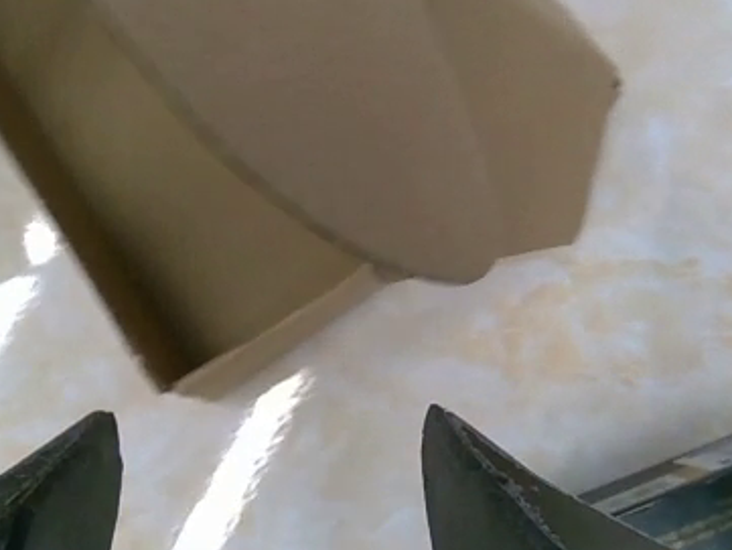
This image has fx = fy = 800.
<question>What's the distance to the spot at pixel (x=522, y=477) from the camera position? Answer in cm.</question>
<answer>The camera is 11.2cm from the spot at pixel (x=522, y=477).</answer>
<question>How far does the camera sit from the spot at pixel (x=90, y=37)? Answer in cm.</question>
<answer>Maybe 35.0cm.</answer>
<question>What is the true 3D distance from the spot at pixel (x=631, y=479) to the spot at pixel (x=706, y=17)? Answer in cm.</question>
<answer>~19.4cm</answer>
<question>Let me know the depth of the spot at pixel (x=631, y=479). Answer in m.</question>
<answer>It's about 0.305m away.</answer>
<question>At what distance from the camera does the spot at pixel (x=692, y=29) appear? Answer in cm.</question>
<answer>I'd estimate 34.9cm.</answer>
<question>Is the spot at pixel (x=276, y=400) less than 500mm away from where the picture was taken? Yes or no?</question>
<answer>Yes.</answer>
